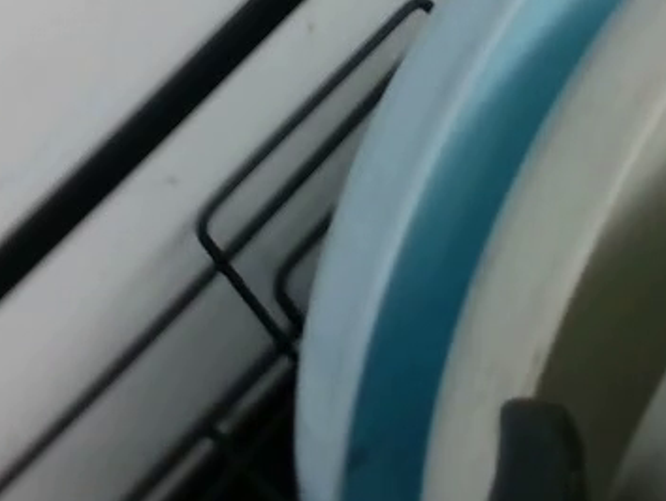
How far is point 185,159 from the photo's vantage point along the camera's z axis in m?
0.290

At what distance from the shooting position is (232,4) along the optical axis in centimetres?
28.1

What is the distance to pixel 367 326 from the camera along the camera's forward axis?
0.504 ft

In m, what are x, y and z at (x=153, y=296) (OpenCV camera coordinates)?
(-0.048, 0.012, 0.306)

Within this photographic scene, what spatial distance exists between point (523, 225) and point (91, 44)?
15.0 cm

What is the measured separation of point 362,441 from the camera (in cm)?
16.1

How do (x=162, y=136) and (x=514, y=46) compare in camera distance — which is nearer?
(x=514, y=46)

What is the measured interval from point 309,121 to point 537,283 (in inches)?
7.04

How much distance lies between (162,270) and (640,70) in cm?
19.0

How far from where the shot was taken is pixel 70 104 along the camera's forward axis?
265 millimetres

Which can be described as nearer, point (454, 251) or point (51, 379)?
point (454, 251)

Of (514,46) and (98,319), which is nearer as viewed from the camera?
(514,46)

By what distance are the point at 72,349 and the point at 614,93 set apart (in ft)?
0.630

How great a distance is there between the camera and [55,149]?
10.58 inches

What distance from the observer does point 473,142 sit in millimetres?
149

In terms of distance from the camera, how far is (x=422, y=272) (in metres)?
0.154

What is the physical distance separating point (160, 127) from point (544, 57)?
0.146 metres

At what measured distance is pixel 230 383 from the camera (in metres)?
0.325

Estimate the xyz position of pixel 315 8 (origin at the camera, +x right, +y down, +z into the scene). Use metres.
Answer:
(-0.005, -0.064, 0.297)

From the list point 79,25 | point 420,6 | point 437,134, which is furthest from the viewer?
point 420,6

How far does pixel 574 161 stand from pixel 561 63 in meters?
0.022

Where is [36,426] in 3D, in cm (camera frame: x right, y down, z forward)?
(-7.5, 4.4, 29.6)

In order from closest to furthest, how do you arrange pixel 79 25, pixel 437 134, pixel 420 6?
pixel 437 134
pixel 79 25
pixel 420 6
